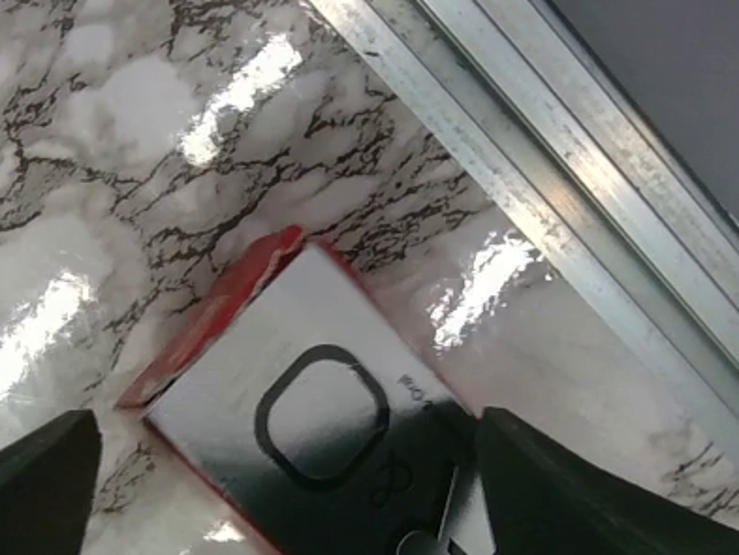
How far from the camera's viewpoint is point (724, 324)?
0.21m

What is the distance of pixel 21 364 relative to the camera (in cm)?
17.2

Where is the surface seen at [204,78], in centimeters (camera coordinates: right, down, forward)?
(-3.7, -4.5, 16.7)

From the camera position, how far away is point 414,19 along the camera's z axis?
0.603 ft

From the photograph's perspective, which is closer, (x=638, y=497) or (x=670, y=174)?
(x=638, y=497)

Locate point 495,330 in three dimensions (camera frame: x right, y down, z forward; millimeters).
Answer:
(31, 13, 185)

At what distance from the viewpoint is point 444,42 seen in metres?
0.18

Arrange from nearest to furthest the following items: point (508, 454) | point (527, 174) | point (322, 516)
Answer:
point (508, 454)
point (322, 516)
point (527, 174)

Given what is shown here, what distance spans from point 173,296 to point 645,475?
5.16 inches

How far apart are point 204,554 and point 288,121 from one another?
112 millimetres

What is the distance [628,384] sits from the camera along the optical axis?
19.2 centimetres

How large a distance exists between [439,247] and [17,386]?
10.8 cm

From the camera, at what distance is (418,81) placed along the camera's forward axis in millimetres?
181

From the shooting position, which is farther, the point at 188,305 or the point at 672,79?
the point at 672,79

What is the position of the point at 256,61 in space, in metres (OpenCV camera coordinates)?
(-0.025, -0.048, 0.167)

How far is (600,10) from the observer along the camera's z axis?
191 millimetres

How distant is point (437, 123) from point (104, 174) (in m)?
0.08

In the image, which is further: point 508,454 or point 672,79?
point 672,79

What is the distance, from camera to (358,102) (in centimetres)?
17.2

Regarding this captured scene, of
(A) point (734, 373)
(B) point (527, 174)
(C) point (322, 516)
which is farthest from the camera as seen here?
(A) point (734, 373)

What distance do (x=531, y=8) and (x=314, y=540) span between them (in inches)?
5.33

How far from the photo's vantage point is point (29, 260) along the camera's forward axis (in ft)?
0.55
